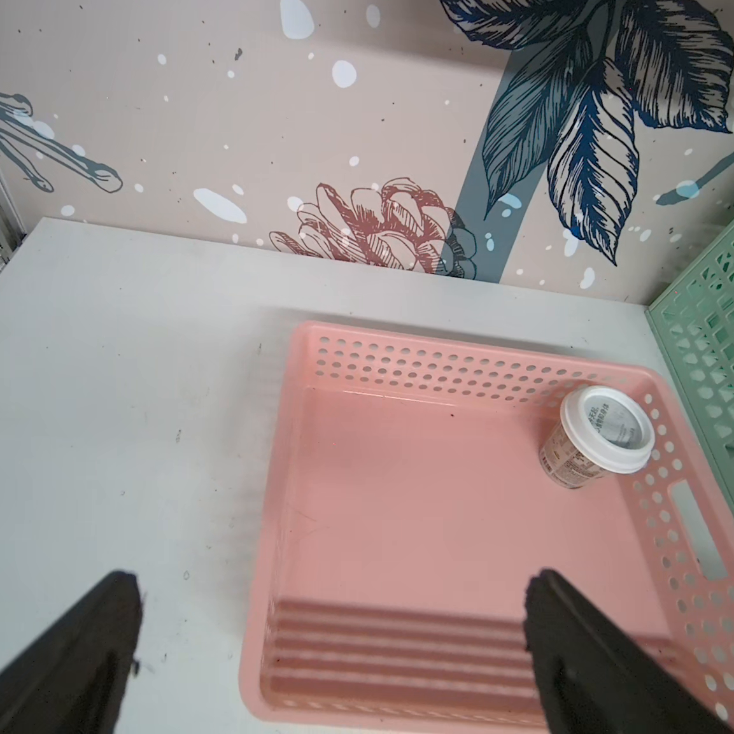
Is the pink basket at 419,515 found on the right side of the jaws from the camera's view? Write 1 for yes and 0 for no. 1
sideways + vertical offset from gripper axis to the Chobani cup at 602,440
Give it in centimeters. Right 21.4 cm, down 13.2 cm.
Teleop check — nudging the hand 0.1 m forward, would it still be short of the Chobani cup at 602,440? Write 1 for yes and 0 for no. 1
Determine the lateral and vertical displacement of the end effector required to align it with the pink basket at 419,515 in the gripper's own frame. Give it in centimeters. Right 7.4 cm, down 20.2 cm.
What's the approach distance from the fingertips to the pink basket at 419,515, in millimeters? Roughly 204 mm.
